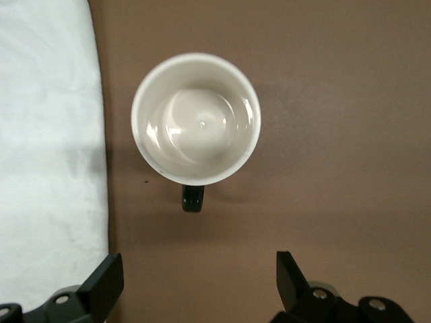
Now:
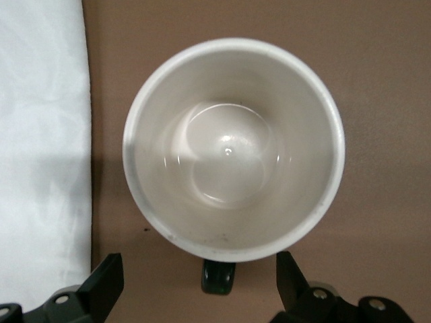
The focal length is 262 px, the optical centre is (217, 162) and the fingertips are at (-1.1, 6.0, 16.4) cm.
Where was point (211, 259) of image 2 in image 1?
[186, 184]
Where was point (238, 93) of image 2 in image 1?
[206, 83]
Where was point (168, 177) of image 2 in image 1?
[160, 143]
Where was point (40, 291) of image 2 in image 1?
[74, 225]
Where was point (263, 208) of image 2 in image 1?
[225, 161]
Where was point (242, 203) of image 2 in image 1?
[213, 159]
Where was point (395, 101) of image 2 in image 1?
[320, 85]
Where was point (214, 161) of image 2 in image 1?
[193, 131]
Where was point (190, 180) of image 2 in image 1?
[176, 145]
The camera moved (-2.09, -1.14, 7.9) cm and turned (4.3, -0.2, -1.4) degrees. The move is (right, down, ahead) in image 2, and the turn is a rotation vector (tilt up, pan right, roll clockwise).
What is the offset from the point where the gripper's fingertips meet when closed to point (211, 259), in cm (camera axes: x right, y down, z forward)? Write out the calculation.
Same point in image 1: (186, 184)
Lens distortion: small
Corrected for the turn = (186, 184) rotated by (-4.3, 0.2, 1.4) degrees = (186, 203)
Disparity in y = 203 - 259 = -56 px
Pixels from centre = 203 - 162 = 41 px
Depth = (focal length * move down - pixels from centre * move ahead) / disparity = (262 * (-1.14) - 41 * 7.9) / (-56) = (-298.68 - 323.9) / (-56) = -622.58 / (-56) = 11.1 cm
Right of the camera = (x - centre x) * depth / focal length = (211 - 217) * 11.1 / 262 = -0.3 cm
Down from the camera = (y - centre y) * depth / focal length = (259 - 162) * 11.1 / 262 = 4.1 cm
Offset = (right, down, depth) - fingertips = (-0.3, 4.1, 11.1) - (-1.1, 6.0, 16.4) = (0.8, -1.9, -5.3) cm
Would the fingertips close on that exact spot? no
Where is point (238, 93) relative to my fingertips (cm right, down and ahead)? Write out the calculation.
Same point in image 1: (206, 83)
Lens distortion: small
Corrected for the turn = (206, 83) rotated by (-4.3, 0.2, 1.4) degrees = (209, 104)
Disparity in x = 209 - 238 = -29 px
Pixels from centre = 209 - 217 = -8 px
Depth = (focal length * move right - pixels from centre * move ahead) / disparity = (262 * (-2.09) - (-8) * 7.9) / (-29) = (-547.58 - (-63.2)) / (-29) = -484.38 / (-29) = 16.7 cm
Right of the camera = (x - centre x) * depth / focal length = (238 - 217) * 16.7 / 262 = 1.3 cm
Down from the camera = (y - centre y) * depth / focal length = (93 - 162) * 16.7 / 262 = -4.4 cm
Offset = (right, down, depth) - fingertips = (1.3, -4.4, 16.7) - (-1.1, 6.0, 16.4) = (2.4, -10.4, 0.3) cm
Would the fingertips close on that exact spot? no
